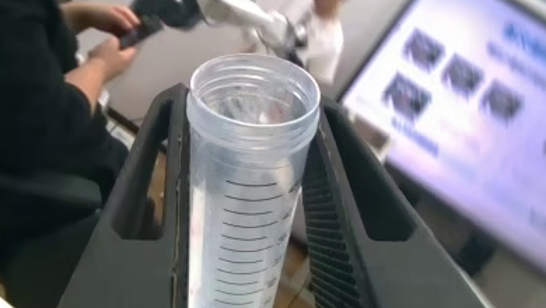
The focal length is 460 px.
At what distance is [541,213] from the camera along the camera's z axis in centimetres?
277.4

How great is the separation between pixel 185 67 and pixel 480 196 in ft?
6.480

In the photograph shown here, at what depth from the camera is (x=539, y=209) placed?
2.771 metres

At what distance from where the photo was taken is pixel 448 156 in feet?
9.010

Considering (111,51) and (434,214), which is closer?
(111,51)

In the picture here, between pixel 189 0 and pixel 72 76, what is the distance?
1.150m

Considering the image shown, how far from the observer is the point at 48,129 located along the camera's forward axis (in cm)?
60.6

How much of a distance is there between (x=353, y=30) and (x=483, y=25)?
2.257 ft

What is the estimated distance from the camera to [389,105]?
2.709 m

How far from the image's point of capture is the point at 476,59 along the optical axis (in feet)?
8.668

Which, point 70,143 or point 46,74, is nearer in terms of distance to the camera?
point 46,74

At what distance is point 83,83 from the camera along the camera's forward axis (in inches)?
28.45

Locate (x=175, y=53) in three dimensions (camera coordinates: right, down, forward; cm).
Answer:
(-67.6, -69.2, 305.2)

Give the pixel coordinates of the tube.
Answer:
(245,203)

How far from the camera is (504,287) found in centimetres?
316.9

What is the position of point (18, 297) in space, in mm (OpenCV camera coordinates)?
(-404, 230, 686)

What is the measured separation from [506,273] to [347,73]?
1624 mm

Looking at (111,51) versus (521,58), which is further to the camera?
(521,58)
